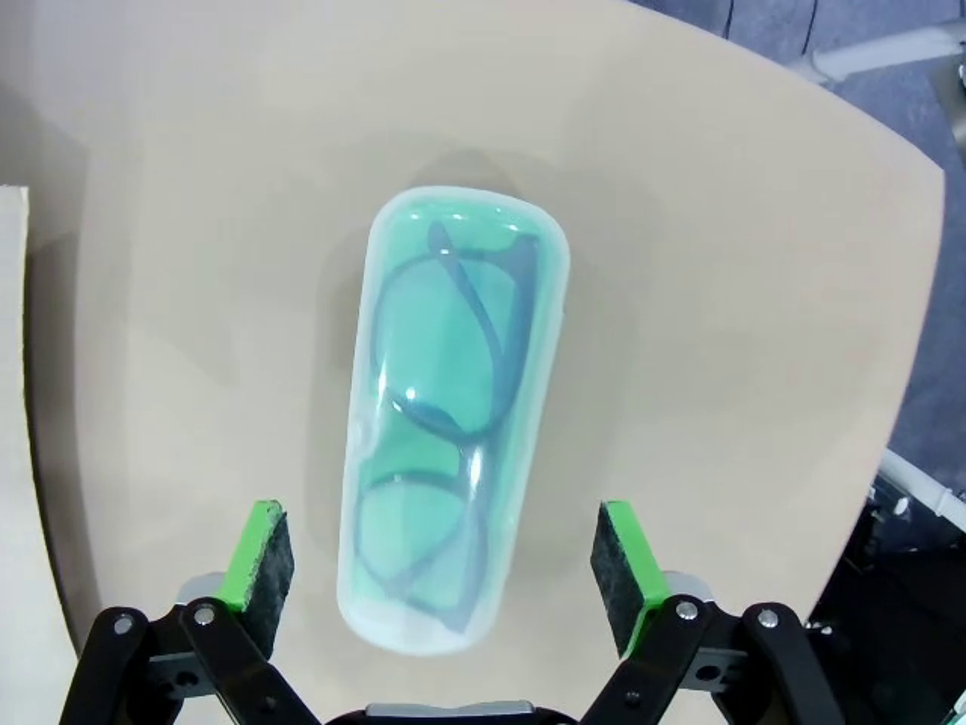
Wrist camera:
For my lab report, what is the width of the mint green case at [453, 455]? Say it as you would aloud.
Answer:
Seven centimetres
Depth to the mint green case at [453, 455], please. Say it as you would aloud.
Answer:
Nineteen centimetres
